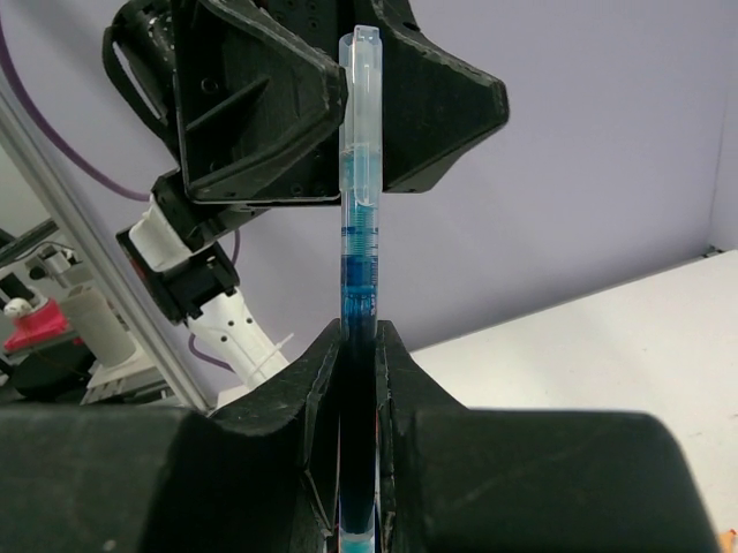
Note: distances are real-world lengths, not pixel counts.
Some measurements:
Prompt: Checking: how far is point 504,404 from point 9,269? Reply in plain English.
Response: A straight line from point 504,404 to point 9,269 would be 80.4 centimetres long.

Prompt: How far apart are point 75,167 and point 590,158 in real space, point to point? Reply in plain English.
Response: A string stretched from point 75,167 to point 590,158 would measure 77.4 centimetres.

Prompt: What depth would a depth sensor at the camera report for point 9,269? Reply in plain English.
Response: The image puts point 9,269 at a depth of 72.0 centimetres.

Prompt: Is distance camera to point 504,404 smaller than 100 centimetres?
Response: Yes

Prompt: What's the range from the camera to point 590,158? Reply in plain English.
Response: Looking through the camera, point 590,158 is about 73.8 centimetres away.

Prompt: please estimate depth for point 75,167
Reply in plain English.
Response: Along the camera's viewing axis, point 75,167 is 61.1 centimetres out.

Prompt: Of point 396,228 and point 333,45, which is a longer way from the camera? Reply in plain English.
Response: In this photo, of point 396,228 and point 333,45, the more distant one is point 396,228.

